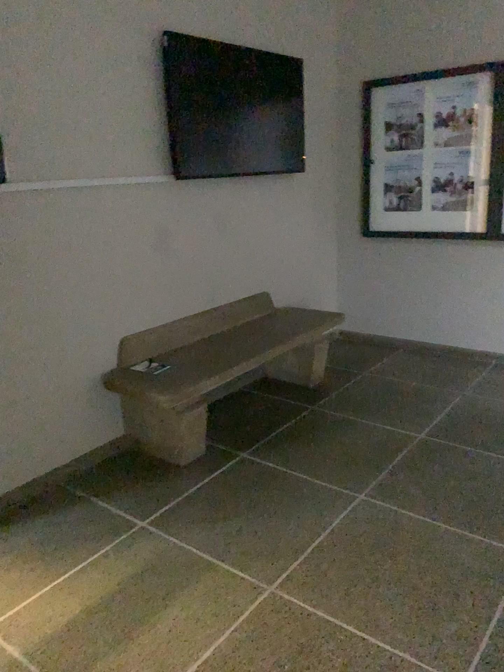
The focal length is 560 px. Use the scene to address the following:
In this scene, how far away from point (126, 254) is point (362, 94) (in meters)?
2.39

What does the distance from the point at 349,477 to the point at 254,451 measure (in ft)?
1.78

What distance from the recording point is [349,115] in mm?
4301

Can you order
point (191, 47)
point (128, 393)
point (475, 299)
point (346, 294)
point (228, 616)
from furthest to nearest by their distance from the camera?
1. point (346, 294)
2. point (475, 299)
3. point (191, 47)
4. point (128, 393)
5. point (228, 616)

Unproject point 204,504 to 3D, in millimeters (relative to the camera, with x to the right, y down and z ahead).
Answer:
(-207, 788, 2506)

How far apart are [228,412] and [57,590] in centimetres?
157

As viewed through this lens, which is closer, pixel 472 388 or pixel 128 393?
pixel 128 393

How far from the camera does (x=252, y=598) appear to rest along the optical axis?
76.0 inches

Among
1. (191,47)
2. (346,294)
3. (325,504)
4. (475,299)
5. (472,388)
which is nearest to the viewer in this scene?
(325,504)

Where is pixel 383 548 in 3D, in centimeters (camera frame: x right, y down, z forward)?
(51, 85, 216)

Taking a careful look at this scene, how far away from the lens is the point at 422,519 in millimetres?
2316

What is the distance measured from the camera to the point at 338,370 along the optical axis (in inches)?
157

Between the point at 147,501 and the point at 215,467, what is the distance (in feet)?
1.36

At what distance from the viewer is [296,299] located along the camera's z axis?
4.28m

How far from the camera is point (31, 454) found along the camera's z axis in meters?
2.63

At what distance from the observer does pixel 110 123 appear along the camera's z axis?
273 centimetres

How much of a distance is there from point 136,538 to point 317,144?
3099 mm

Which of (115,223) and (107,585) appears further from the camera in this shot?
(115,223)

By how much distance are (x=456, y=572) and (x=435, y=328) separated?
2.52 metres

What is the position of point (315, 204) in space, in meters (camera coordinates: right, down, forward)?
(0.49, -0.94, 4.23)

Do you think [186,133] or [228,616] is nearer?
[228,616]

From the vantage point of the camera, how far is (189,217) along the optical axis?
326 cm

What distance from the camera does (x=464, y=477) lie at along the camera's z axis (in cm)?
260
